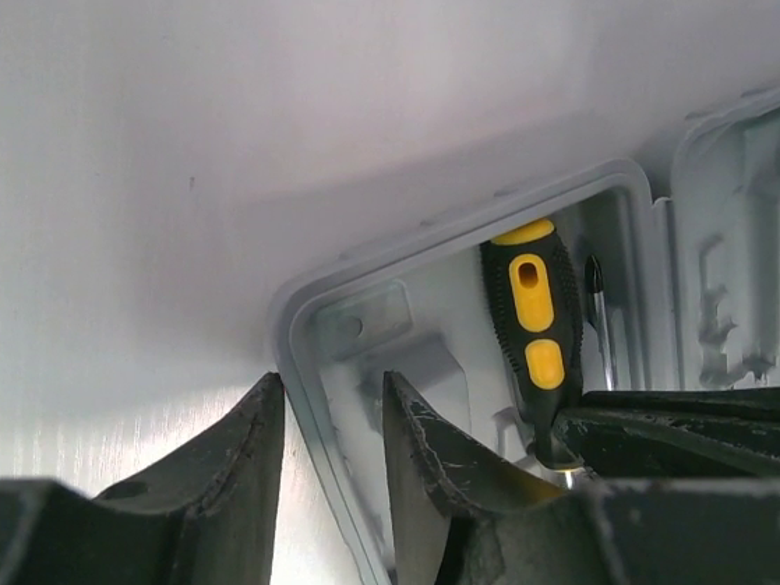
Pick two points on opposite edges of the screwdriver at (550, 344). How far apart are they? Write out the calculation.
Real size: about 2.3 cm
Edges: (504, 354), (580, 339)
Size in pixels = sqrt((580 - 504)^2 + (354 - 339)^2) = 77 px
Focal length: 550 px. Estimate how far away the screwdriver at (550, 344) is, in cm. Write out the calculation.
Depth = focal length * real size / size in pixels = 550 * 2.3 / 77 = 16.4 cm
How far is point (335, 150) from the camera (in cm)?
14.9
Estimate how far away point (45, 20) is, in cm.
11.9
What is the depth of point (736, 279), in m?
0.212
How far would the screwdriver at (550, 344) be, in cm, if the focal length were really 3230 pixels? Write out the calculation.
Depth = focal length * real size / size in pixels = 3230 * 2.3 / 77 = 96.5 cm
